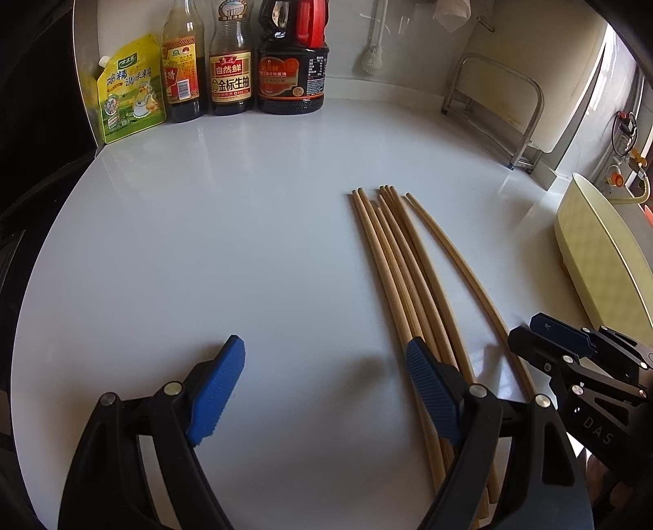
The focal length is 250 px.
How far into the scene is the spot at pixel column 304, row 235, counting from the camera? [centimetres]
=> 17.1 cm
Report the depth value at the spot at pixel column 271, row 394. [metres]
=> 0.112 m
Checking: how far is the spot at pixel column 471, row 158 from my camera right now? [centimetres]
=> 29.6 cm
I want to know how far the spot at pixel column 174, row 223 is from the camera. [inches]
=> 6.6 in
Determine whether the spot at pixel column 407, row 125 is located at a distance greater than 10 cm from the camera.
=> Yes
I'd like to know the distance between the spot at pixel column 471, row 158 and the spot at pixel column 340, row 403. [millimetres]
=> 366 mm
